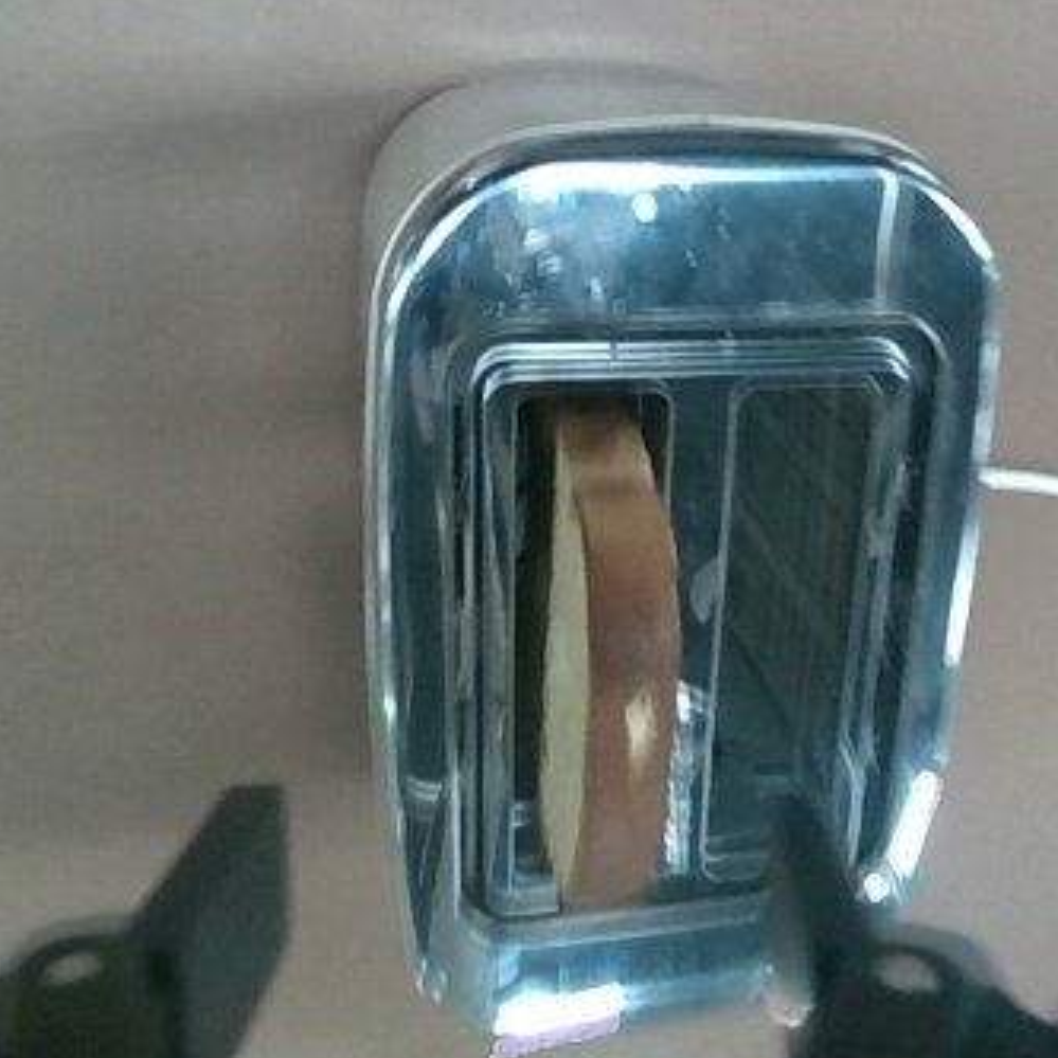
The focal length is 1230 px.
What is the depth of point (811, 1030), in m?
0.112
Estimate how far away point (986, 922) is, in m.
0.611
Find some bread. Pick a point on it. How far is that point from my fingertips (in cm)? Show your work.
Where the fingertips would meet: pixel (534, 849), depth ≈ 16.4 cm
Bread: pixel (611, 627), depth ≈ 25.3 cm
Ahead = object depth - fingertip depth = 25.3 - 16.4 = 8.9 cm
Right of the fingertips ≈ 1.0 cm
Down from the fingertips ≈ -1.3 cm
Straight-line distance = √(ahead² + right² + down²) = √(8.9² + 1.0² + (-1.3)²) = 9.0 cm
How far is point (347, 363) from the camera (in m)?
0.459
